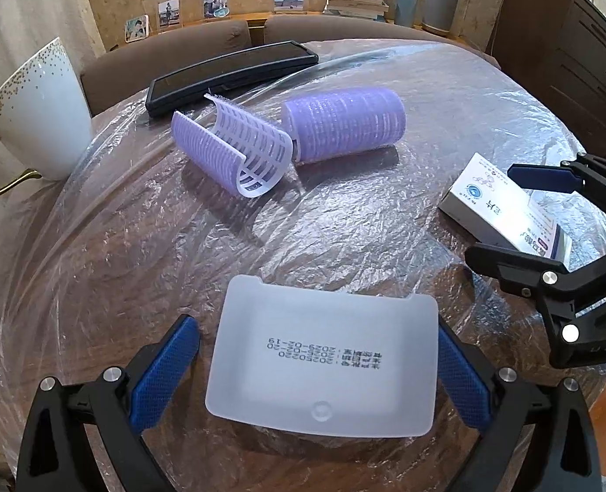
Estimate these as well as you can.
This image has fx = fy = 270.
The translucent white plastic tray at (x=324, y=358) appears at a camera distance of 8.4 cm.
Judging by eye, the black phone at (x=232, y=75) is 18.7 cm from the camera.
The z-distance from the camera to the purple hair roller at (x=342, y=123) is 13.6 cm.
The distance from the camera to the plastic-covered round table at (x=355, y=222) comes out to 13.7 cm.
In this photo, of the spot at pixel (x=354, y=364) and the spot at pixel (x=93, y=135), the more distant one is the spot at pixel (x=93, y=135).
